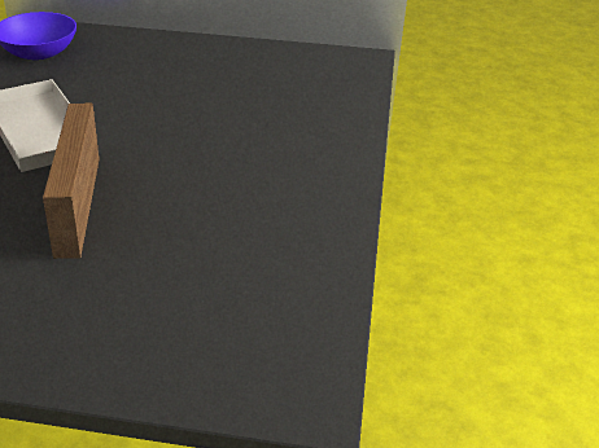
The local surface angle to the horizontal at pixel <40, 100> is 2°.
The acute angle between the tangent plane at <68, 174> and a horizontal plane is 1°.
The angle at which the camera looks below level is 37°.
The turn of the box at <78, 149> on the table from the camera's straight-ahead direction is 7°.
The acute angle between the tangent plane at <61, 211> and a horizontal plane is 90°.
